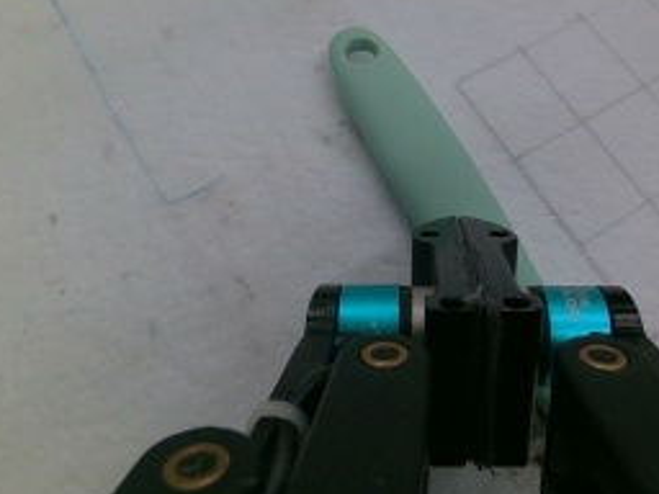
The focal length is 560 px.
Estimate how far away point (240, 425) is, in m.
0.10
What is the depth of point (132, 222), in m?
0.12
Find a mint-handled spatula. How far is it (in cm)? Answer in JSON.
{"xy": [428, 168], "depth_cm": 10.2}
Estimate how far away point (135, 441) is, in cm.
10.0
